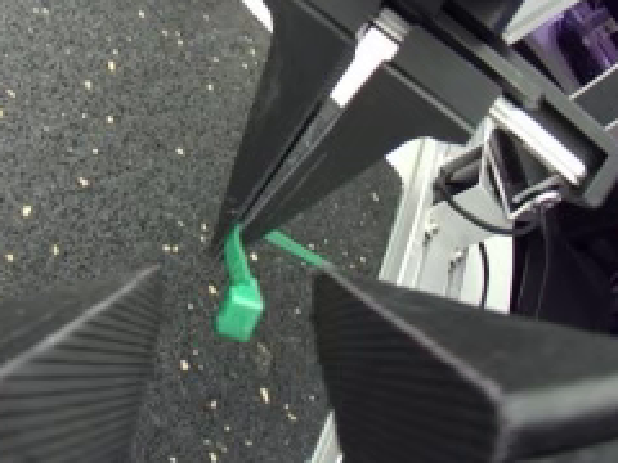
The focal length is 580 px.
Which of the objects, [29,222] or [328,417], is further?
[328,417]

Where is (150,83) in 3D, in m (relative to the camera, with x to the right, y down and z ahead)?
(-0.106, -0.099, 0.374)

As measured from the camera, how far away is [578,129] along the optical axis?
0.158 meters

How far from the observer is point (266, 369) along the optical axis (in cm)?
36.8

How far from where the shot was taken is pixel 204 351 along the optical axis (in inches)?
13.36

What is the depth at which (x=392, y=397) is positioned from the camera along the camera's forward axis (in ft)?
0.240

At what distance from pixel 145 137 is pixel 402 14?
247mm

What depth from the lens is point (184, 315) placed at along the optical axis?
0.337 m

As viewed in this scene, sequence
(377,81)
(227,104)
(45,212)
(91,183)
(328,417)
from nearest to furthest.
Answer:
(377,81) < (45,212) < (91,183) < (328,417) < (227,104)

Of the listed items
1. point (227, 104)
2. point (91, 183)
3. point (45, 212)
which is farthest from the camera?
point (227, 104)

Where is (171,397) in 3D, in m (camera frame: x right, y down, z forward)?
(-0.074, 0.095, 0.313)

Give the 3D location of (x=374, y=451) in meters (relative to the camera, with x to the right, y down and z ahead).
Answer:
(0.010, 0.032, 0.080)

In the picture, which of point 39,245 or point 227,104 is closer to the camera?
point 39,245

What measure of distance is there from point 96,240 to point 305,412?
17.7 cm

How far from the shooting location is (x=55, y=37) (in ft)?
1.075

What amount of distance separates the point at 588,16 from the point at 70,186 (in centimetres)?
173.4

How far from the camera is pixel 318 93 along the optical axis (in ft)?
0.490

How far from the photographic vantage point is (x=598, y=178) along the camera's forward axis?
160mm

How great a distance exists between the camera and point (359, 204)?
0.493m

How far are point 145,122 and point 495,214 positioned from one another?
30.4cm

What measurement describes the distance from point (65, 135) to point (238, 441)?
20.9 centimetres

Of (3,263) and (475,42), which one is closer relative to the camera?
(475,42)
